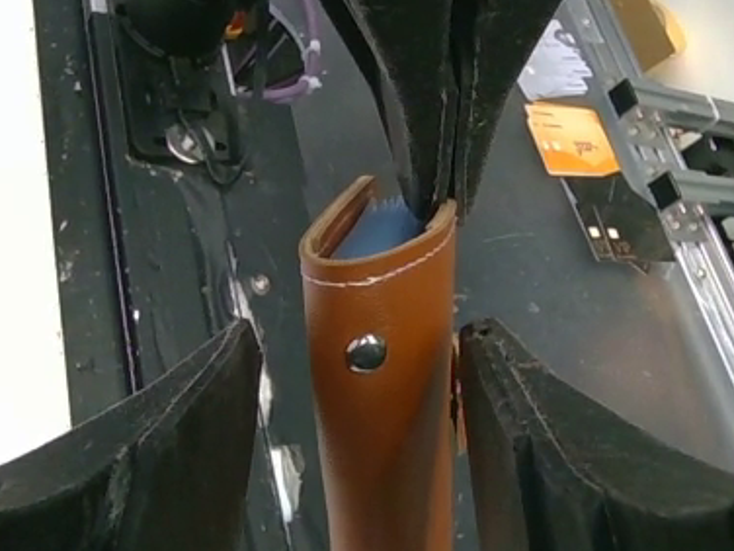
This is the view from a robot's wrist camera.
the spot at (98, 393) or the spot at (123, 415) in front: the spot at (123, 415)
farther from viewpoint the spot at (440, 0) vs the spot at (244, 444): the spot at (244, 444)
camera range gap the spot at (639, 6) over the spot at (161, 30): 32.0in
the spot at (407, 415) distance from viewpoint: 5.1in
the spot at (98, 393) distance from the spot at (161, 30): 8.8in
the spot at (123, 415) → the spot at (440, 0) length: 2.7in
